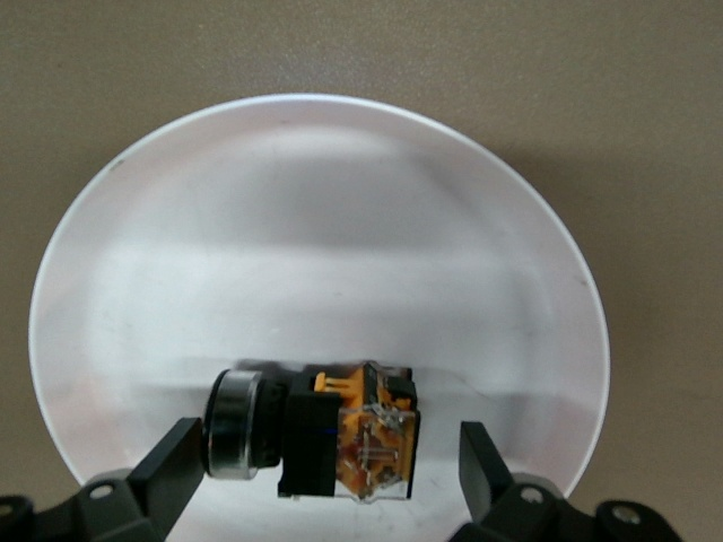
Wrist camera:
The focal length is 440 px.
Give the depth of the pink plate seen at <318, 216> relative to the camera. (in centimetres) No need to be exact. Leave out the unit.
14
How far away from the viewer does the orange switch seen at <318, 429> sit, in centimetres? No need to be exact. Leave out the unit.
13
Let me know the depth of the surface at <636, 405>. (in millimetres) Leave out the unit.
159
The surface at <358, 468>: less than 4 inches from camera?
No
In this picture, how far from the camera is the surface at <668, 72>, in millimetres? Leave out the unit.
127
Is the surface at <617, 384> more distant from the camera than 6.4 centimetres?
Yes
